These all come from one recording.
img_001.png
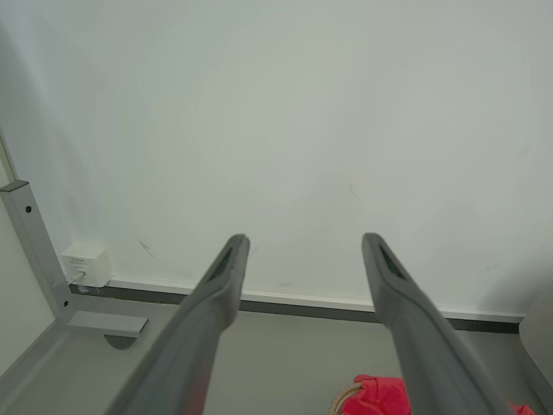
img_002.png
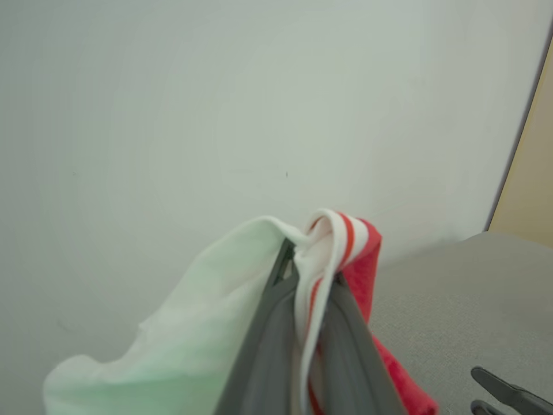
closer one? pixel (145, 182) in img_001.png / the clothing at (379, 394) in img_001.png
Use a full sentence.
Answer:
For pixel (145, 182) in img_001.png versus the clothing at (379, 394) in img_001.png, closer to the camera is the clothing at (379, 394) in img_001.png.
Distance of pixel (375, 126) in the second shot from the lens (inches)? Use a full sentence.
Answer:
The camera sees pixel (375, 126) in the second shot at a depth of 28.3 inches.
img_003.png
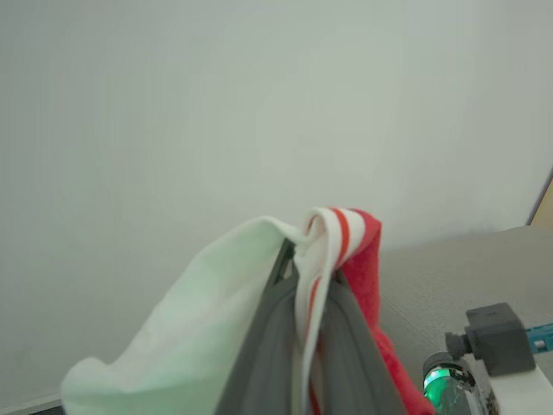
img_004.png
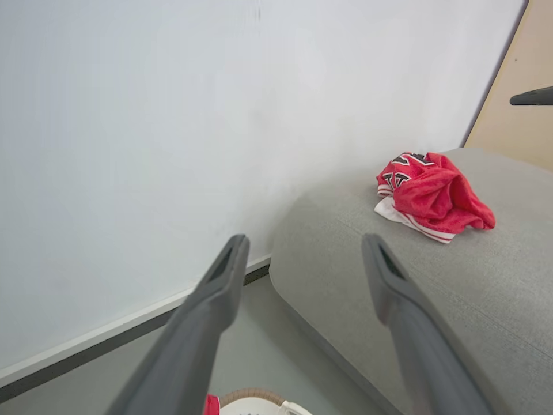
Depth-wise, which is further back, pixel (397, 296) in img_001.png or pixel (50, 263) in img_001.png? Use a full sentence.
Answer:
Comparing how far pixel (397, 296) in img_001.png and pixel (50, 263) in img_001.png are from the camera, the farther is pixel (50, 263) in img_001.png.
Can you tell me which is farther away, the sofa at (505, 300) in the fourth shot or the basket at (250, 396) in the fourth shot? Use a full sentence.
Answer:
When the sofa at (505, 300) in the fourth shot and the basket at (250, 396) in the fourth shot are compared by camera distance, the farther is the basket.
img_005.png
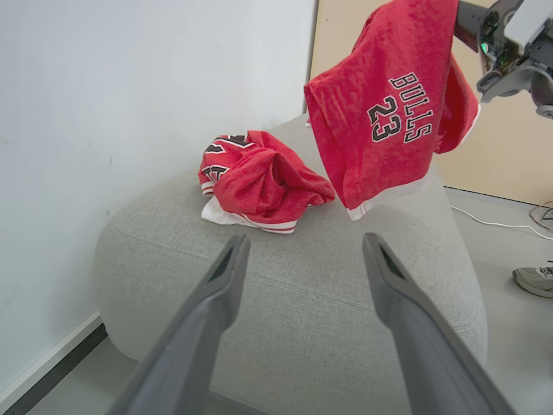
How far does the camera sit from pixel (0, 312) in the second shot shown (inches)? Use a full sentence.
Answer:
The picture puts pixel (0, 312) in the second shot shown at a depth of 15.6 inches.
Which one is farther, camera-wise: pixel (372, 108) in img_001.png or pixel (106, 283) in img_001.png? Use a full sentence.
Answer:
Of pixel (372, 108) in img_001.png and pixel (106, 283) in img_001.png, the more remote from the camera is pixel (106, 283) in img_001.png.
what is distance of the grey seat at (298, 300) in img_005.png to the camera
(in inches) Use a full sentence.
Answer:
The distance from the camera to the grey seat at (298, 300) in img_005.png is 12.6 inches.
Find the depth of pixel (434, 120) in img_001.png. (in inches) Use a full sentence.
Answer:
The depth of pixel (434, 120) in img_001.png is 20.1 inches.
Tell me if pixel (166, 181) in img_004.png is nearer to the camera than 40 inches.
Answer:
Yes
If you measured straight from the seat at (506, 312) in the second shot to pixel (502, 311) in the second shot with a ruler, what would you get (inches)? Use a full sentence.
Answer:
The distance from the seat at (506, 312) in the second shot to pixel (502, 311) in the second shot is 0.5 inches.
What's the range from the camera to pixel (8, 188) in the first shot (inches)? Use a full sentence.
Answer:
Looking through the camera, pixel (8, 188) in the first shot is about 19.3 inches away.
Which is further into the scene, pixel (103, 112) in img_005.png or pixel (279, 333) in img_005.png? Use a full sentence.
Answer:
Of pixel (103, 112) in img_005.png and pixel (279, 333) in img_005.png, the more distant from the viewpoint is pixel (103, 112) in img_005.png.
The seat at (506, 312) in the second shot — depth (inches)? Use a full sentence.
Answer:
Judging by eye, the seat at (506, 312) in the second shot is 23.4 inches from the camera.
